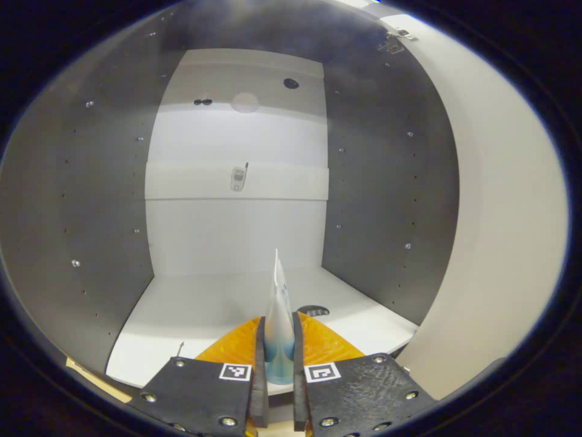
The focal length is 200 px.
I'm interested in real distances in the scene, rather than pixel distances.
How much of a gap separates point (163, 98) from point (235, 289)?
456 mm

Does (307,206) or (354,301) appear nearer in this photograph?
(354,301)

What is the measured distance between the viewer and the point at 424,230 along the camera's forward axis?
193 millimetres

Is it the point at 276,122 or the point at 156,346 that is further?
the point at 276,122

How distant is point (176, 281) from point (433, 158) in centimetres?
45.1

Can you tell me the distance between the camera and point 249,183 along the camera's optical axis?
0.346m

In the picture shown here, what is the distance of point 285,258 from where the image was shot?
0.394m

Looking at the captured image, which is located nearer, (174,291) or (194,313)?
(194,313)

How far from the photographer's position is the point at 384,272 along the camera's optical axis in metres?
0.255

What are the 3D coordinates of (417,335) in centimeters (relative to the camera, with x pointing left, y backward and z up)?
(-16.0, -15.7, -16.0)

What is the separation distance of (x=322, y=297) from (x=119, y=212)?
0.340 meters

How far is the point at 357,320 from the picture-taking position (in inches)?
8.49

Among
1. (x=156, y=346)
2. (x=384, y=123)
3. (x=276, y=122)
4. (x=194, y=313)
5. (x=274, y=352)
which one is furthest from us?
(x=276, y=122)

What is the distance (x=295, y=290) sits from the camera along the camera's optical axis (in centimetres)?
31.3

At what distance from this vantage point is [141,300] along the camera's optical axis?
0.681ft

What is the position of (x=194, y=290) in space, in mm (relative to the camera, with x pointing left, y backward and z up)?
(161, -276, -138)

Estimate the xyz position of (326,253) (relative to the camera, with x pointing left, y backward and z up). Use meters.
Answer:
(-0.078, -0.413, -0.086)

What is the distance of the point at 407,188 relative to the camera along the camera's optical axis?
0.218m

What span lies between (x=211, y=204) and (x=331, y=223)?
24.0 centimetres

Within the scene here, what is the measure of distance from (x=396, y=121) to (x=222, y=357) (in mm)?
336

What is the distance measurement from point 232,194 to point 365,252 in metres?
0.258

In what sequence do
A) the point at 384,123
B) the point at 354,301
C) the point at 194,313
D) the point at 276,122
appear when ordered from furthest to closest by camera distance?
the point at 276,122
the point at 354,301
the point at 384,123
the point at 194,313

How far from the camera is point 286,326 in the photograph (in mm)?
94
